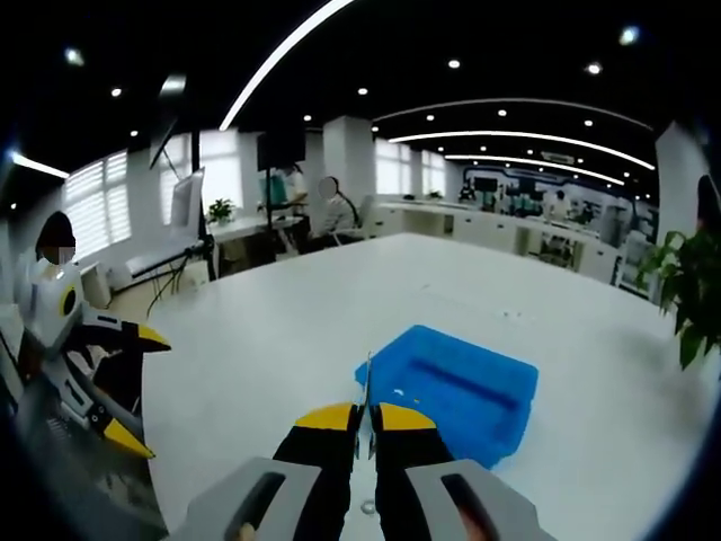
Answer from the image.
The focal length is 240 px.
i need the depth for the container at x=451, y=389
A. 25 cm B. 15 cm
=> A.
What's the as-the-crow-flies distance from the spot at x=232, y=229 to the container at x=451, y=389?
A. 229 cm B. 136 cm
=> A.
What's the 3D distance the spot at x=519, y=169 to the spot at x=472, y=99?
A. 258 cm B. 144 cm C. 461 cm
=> A.
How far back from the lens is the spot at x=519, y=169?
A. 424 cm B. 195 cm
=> A.
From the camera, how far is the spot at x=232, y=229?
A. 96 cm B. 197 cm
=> B.
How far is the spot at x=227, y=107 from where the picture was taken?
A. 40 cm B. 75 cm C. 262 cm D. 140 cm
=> C.
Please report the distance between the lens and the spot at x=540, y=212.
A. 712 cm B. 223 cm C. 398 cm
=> C.
